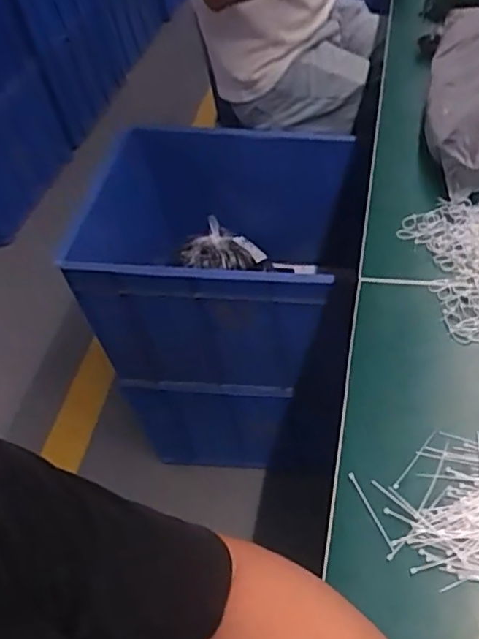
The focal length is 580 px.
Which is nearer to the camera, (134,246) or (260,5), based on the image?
(260,5)

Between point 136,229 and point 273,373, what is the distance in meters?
0.48

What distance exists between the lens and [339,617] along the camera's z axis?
1.052 ft

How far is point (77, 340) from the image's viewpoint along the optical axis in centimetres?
223.2

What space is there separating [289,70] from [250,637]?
1.23 meters

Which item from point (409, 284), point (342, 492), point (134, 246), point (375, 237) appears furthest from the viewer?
point (134, 246)

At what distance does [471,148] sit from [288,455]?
76.1 centimetres

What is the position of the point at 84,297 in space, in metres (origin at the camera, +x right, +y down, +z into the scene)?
(-0.235, -0.018, 1.051)

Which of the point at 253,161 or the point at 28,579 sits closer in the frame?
the point at 28,579

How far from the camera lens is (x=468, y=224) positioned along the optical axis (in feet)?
2.19

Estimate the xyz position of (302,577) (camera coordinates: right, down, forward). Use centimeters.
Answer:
(4.0, 16.7, 34.8)

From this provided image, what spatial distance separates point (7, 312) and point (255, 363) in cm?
134.0

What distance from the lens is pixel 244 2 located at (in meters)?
1.16

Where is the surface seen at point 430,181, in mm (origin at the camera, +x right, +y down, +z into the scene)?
(245, -167, 746)

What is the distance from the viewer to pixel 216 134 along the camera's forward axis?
48.67 inches

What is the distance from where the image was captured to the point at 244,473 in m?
1.32

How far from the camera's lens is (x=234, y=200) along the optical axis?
1.32 metres

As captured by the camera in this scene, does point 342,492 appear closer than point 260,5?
Yes

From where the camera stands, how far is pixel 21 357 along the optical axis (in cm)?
228.3

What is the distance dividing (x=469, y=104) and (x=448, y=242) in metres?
0.18

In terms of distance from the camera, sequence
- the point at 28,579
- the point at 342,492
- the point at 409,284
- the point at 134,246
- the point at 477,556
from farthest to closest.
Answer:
1. the point at 134,246
2. the point at 409,284
3. the point at 342,492
4. the point at 477,556
5. the point at 28,579

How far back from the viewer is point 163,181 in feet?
4.29

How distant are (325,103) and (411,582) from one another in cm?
113.1
